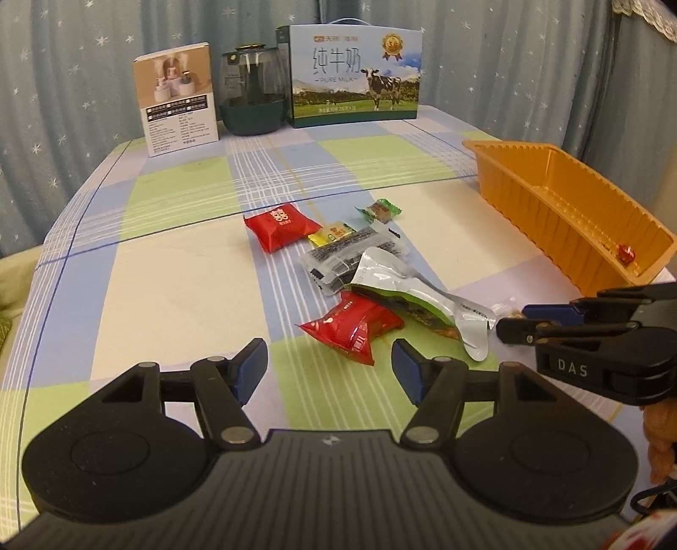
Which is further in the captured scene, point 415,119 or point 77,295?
point 415,119

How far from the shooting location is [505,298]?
0.245 m

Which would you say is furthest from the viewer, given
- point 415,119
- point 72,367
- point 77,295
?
point 415,119

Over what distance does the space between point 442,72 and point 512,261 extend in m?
0.765

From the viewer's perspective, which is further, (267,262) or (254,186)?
(254,186)

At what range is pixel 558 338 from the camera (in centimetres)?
13.6

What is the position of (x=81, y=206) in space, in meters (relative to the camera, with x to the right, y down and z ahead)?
(-0.372, -0.092, 0.359)

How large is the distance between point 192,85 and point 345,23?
31.7cm

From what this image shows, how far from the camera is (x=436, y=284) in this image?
0.848ft

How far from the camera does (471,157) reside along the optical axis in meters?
0.470

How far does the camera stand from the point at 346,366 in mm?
202

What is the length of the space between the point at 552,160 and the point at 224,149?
0.537 meters

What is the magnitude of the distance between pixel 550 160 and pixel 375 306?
1.366ft

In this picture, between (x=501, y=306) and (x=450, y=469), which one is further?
(x=501, y=306)

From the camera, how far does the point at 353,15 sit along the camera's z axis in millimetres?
586

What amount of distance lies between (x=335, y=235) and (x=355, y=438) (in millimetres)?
237

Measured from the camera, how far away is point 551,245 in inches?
10.61

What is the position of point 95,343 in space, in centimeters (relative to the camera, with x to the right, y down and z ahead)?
(-19.2, 6.1, 20.2)

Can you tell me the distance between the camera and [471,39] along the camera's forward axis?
2.268 ft

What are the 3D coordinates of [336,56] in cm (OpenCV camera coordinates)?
(1.1, -38.9, 48.6)

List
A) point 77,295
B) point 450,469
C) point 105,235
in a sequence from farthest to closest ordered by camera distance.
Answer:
point 105,235, point 77,295, point 450,469

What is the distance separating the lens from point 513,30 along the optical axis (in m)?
0.719

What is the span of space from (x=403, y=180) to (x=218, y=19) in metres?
0.635
